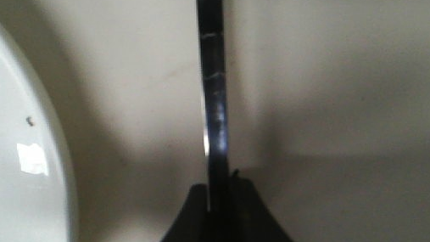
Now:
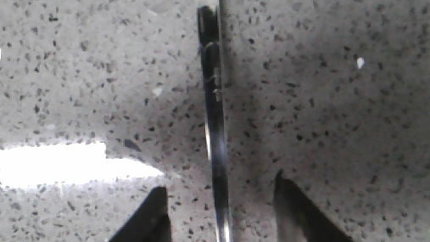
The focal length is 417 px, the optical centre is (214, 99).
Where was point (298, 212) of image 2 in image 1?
on the gripper
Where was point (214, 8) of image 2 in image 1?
out of view
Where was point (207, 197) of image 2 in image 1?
out of view
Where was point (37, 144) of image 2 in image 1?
out of view
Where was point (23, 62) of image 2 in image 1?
out of view
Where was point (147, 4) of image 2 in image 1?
out of view
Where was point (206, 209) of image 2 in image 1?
out of view
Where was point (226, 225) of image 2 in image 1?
out of view
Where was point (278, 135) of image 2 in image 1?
out of view
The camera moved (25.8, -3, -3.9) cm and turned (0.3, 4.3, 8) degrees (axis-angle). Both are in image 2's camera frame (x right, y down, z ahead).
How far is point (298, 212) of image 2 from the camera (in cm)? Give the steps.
Match in image 1: it moves with the camera, so can't triangulate
Depth by eye ≈ 9.3 cm
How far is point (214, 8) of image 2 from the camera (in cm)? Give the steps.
Match in image 1: out of view, so can't triangulate
Depth by eye ≈ 14.4 cm
